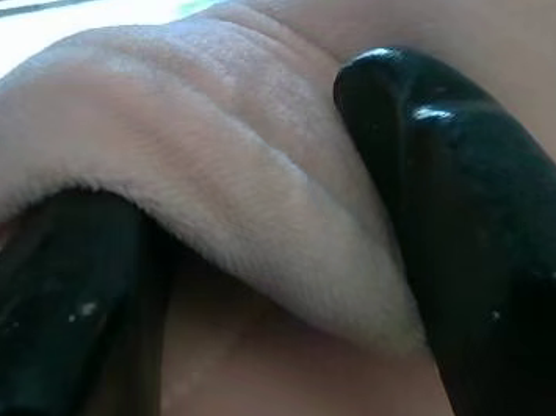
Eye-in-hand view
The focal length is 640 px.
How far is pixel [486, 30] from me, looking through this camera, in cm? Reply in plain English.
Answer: The camera is 10.5 centimetres from pixel [486, 30].
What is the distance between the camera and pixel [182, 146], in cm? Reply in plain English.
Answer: About 6.6 centimetres.
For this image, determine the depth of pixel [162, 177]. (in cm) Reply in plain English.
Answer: Maybe 6.5 centimetres.
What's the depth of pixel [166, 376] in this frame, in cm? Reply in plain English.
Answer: Roughly 7.7 centimetres from the viewpoint.
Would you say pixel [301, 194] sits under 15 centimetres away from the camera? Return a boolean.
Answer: True
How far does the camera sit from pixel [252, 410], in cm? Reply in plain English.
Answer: Pixel [252, 410] sits about 8.1 centimetres away.
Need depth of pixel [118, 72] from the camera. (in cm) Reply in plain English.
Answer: Somewhere near 7.0 centimetres.
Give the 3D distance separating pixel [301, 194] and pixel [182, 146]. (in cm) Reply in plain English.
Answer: Roughly 1.5 centimetres in a straight line.
